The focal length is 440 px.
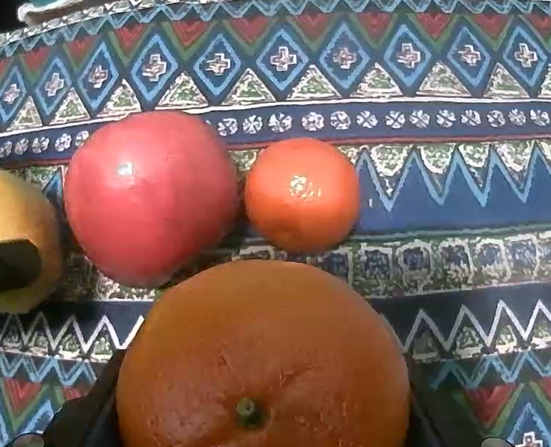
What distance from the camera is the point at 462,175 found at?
7.96 inches

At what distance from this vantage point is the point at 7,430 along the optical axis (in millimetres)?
167

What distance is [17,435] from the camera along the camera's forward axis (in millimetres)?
167

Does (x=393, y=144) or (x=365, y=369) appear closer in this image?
(x=365, y=369)

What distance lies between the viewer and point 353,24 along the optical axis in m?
0.23

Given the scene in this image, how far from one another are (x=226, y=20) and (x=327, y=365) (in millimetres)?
218

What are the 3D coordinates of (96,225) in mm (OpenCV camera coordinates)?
(-65, 0, 151)

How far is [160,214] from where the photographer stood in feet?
0.49

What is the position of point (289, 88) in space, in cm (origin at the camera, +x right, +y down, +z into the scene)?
(0.8, -7.3, 23.0)

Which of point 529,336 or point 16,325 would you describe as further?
point 16,325

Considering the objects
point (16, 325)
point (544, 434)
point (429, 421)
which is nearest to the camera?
point (429, 421)

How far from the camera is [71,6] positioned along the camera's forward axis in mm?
379

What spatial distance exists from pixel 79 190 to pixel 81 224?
0.01m

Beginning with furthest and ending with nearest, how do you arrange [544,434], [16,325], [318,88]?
[318,88] → [16,325] → [544,434]

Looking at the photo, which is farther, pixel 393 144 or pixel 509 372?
pixel 393 144

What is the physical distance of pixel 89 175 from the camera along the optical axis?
149 mm

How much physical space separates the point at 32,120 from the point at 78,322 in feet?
0.45

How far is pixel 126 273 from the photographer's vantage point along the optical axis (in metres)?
0.16

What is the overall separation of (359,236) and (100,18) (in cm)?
20.5

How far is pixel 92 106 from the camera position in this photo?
0.24 metres

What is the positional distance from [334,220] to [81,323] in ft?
0.41

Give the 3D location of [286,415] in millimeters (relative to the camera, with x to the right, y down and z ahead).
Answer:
(2, 36, 77)

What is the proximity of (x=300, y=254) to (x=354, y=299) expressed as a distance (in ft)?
0.32
